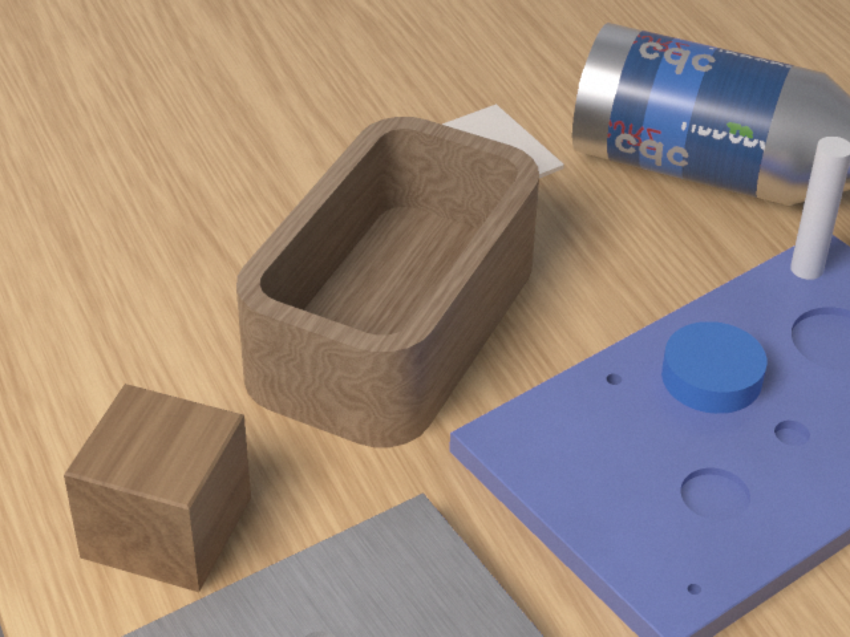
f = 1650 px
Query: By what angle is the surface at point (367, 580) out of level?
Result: 0 degrees.
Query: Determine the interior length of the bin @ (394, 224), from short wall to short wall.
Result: 10.9 centimeters.
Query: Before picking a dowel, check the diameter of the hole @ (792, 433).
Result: 1.2 centimeters.
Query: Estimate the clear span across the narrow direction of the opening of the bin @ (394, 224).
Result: 5.7 centimeters.
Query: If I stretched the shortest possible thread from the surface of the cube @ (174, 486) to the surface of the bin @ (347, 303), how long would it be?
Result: 3.9 centimeters.
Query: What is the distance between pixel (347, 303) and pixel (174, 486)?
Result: 13.5 centimeters.
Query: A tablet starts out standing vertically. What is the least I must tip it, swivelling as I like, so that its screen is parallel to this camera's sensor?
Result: 43 degrees.
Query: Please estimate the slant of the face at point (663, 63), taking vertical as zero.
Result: 71 degrees.
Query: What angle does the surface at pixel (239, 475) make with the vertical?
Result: 0 degrees.
